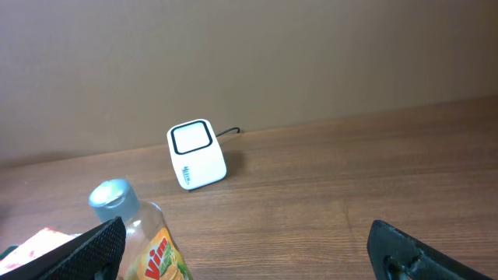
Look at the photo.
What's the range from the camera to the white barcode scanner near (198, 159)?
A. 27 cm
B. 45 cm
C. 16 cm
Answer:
B.
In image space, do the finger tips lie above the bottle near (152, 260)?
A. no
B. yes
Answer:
B.
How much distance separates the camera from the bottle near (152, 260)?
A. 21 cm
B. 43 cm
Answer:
A.
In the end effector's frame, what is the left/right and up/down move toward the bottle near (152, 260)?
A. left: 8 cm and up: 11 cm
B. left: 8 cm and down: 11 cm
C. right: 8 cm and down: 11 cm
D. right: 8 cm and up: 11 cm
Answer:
B.
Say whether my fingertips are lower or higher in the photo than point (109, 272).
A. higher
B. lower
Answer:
A.
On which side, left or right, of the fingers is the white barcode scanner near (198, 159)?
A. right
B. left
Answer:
B.
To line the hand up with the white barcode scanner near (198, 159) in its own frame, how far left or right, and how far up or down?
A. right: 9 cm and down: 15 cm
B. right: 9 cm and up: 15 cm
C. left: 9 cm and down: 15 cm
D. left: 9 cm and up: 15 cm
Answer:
C.
